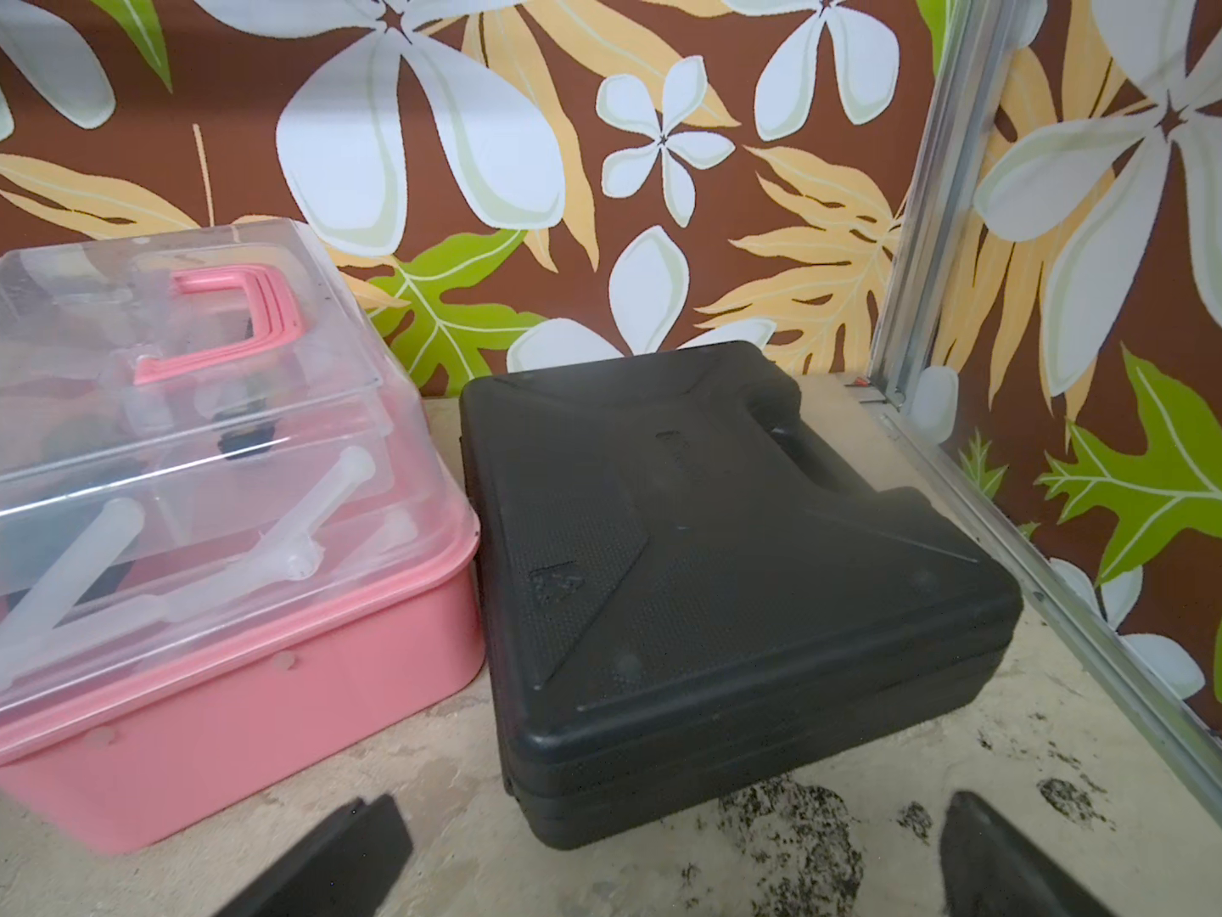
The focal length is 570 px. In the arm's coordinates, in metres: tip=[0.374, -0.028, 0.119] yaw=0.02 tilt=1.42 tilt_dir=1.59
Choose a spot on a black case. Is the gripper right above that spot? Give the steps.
Black case: pixel (721, 564)
Spot straight below the gripper: below the picture
Offset right in the picture ~ 0.026 m
Offset up in the picture ~ 0.114 m
Picture right, in the arm's axes = (cos(yaw), sin(yaw)) = (cos(0.02), sin(0.02)) = (1.000, 0.020)
Picture up, in the arm's axes = (-sin(yaw), cos(yaw)) = (-0.020, 1.000)
Move = offset right * picture right + offset up * picture up = 0.026 * (1.000, 0.020) + 0.114 * (-0.020, 1.000) = (0.024, 0.115) m
New position = tip + move = (0.374, -0.028) + (0.024, 0.115) = (0.398, 0.087) m
Length of the move = sqrt(0.024**2 + 0.115**2) = 0.117 m
Lined up (within 0.02 m)? 0.117 >= 0.02, so no
